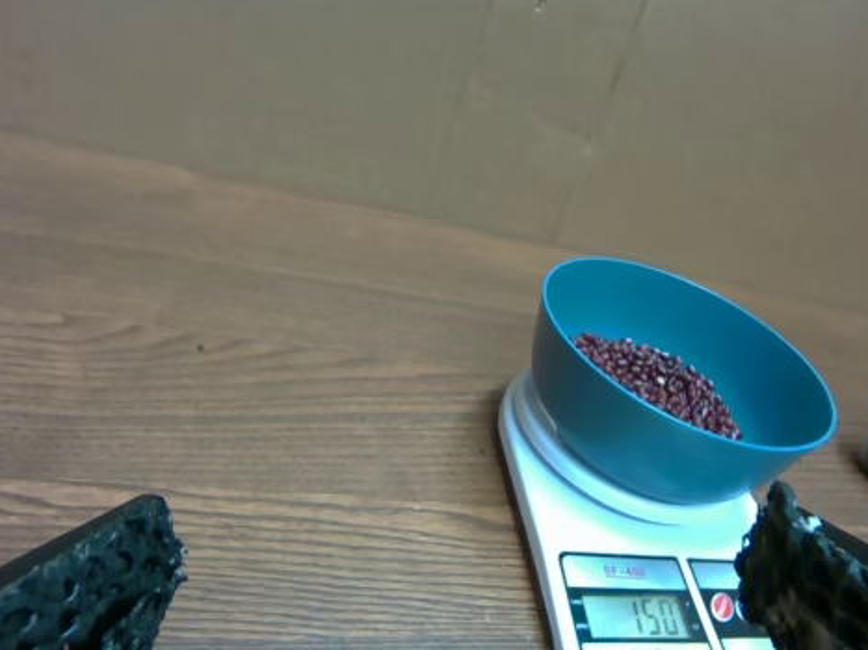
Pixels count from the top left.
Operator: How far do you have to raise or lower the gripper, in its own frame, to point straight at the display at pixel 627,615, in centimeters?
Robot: Down: 17.1 centimeters.
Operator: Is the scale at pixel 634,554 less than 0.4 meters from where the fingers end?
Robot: Yes.
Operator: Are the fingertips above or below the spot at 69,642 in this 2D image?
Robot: Above.
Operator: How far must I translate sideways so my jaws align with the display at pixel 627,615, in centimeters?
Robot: Right: 7.0 centimeters.
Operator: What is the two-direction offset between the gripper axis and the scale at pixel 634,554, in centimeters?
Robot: Right: 8.1 centimeters / down: 16.8 centimeters.
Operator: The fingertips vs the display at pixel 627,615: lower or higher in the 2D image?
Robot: Higher.
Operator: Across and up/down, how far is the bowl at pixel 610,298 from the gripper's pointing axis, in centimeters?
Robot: Right: 9.1 centimeters / down: 9.5 centimeters.
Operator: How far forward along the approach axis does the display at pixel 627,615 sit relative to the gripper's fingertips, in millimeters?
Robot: 116 millimeters.
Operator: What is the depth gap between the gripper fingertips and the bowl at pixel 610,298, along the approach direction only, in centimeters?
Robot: 29.9 centimeters.
